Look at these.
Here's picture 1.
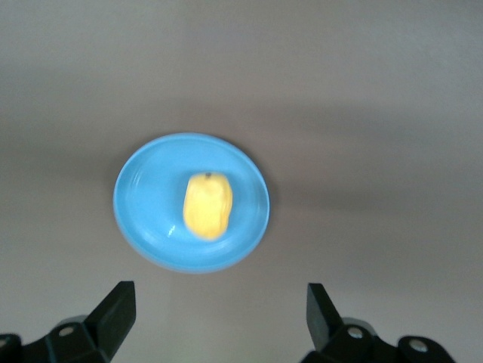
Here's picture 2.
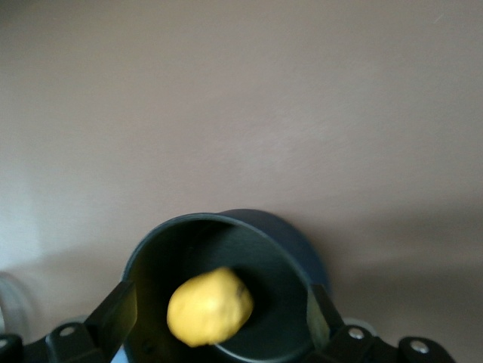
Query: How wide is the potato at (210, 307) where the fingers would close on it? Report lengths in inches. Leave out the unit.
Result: 3.0
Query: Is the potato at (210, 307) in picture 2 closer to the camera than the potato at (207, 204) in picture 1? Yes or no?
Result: yes
